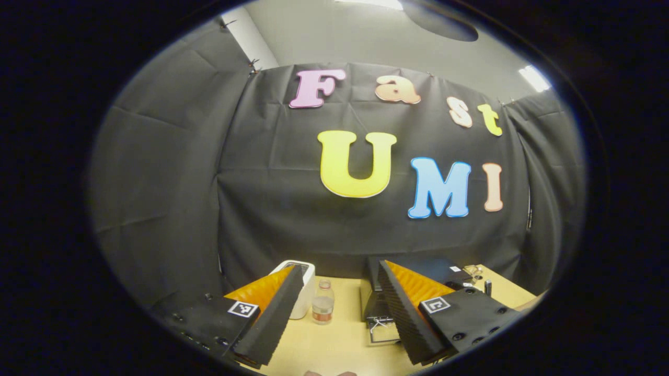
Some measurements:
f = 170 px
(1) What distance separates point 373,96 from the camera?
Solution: 28.6 inches, roughly.
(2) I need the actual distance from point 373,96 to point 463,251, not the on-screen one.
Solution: I get 42.0 inches.
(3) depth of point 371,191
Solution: Close to 27.6 inches.
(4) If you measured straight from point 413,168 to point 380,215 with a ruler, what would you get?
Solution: Just about 11.7 inches.
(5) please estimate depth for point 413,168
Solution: Roughly 28.2 inches from the viewpoint.
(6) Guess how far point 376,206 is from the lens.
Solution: Maybe 28.2 inches.
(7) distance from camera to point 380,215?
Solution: The depth is 28.0 inches.
